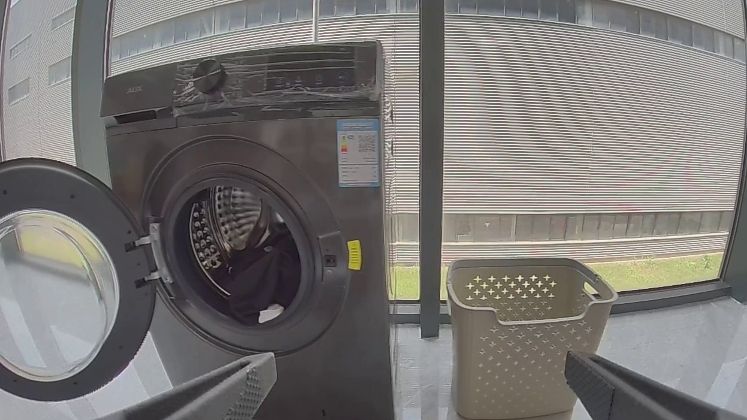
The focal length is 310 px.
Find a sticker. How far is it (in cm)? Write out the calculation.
Position in the image: (359, 138)
Edges: (357, 120), (359, 186)
Size in the image = sqrt((359 - 357)^2 + (186 - 120)^2) = 66 px
True size ≈ 10.7 cm
Distance = focal length * true size / size in the image = 310 * 10.7 / 66 = 50.3 cm
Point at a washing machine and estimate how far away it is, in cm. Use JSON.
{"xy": [247, 170], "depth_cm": 49.8}
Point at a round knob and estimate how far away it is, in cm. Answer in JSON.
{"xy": [207, 74], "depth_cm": 44.1}
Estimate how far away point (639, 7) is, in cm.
88.8
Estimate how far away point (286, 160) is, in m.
0.494
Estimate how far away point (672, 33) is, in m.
0.906
